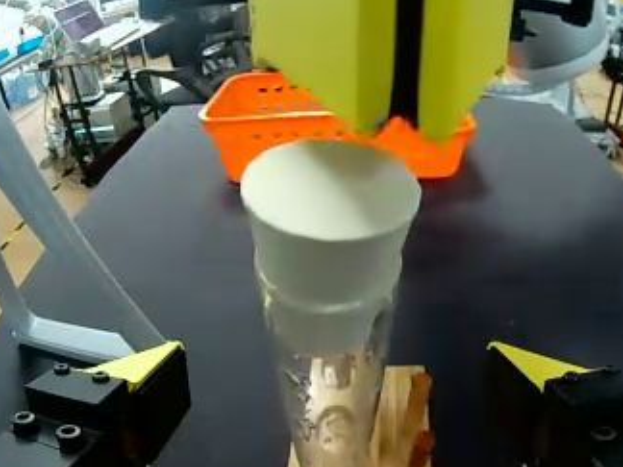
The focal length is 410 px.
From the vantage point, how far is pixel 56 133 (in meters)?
2.378

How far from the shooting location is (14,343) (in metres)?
0.294

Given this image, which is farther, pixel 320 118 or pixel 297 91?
pixel 297 91

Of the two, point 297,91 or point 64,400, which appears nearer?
point 64,400

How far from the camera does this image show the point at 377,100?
6.0 cm

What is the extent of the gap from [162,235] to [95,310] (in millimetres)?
110

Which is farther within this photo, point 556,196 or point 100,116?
point 100,116

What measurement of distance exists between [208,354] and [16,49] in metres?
3.312

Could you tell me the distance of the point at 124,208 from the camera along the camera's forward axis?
450 millimetres

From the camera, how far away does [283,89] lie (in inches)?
20.53

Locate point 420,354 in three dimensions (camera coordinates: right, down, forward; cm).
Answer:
(7.6, 8.8, 27.7)

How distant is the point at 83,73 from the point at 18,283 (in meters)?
1.600

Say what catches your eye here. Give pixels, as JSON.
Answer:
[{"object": "test tube", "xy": [329, 393]}]

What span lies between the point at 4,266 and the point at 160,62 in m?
4.340

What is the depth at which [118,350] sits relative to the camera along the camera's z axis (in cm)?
27.8

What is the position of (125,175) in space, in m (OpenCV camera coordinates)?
(-0.253, -0.074, 0.511)

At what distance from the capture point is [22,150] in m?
0.176

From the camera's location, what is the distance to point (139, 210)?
0.444 metres
